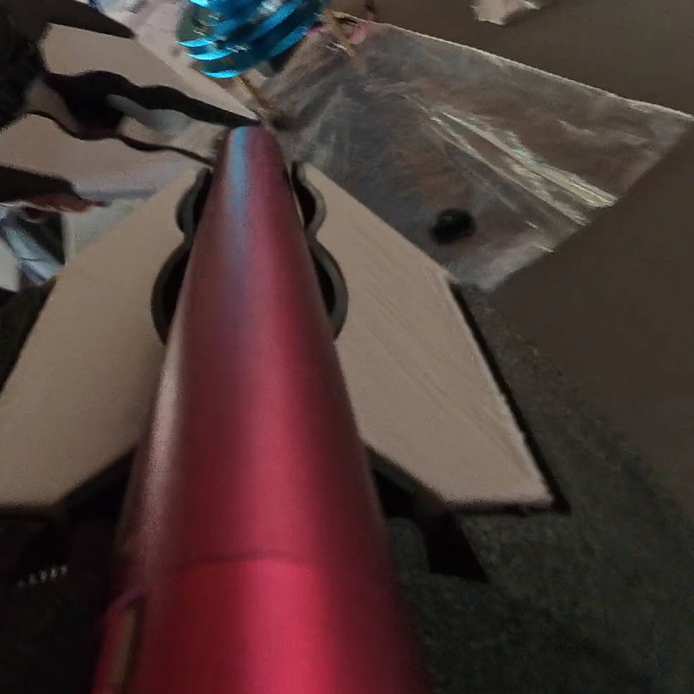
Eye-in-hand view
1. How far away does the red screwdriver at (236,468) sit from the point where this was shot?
5.2 cm, roughly.
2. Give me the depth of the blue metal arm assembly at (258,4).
Around 30.4 cm.
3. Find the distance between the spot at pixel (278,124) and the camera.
36.3 cm or so.
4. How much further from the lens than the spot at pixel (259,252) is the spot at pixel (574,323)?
By about 13.9 cm.
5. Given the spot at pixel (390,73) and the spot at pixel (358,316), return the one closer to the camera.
Looks like the spot at pixel (358,316).
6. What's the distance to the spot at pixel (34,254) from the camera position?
Estimated at 115.0 cm.
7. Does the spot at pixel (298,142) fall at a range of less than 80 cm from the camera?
Yes
